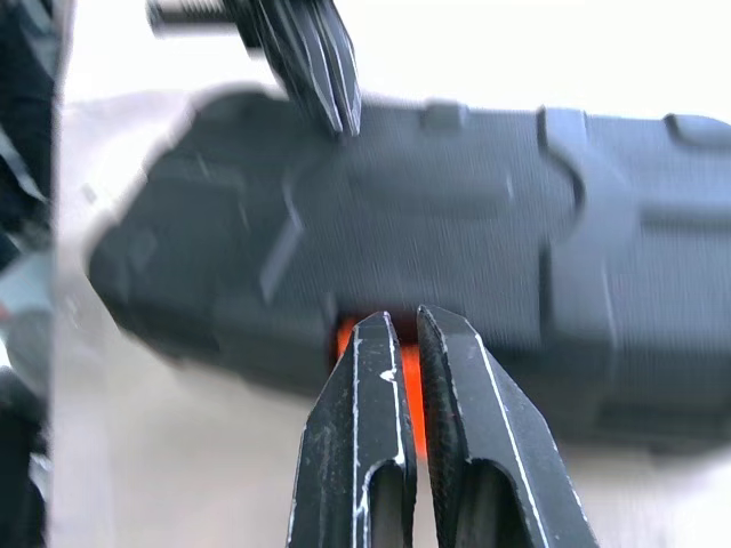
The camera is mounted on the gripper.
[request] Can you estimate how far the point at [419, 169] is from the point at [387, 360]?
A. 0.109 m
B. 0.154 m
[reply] A
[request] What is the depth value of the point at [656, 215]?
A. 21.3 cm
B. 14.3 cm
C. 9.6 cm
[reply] B
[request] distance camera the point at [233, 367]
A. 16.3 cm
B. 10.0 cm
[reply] A
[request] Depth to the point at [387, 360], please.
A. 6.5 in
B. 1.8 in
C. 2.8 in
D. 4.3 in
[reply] C
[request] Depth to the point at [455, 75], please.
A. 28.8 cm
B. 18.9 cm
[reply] A
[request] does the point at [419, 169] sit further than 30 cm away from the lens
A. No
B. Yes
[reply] A
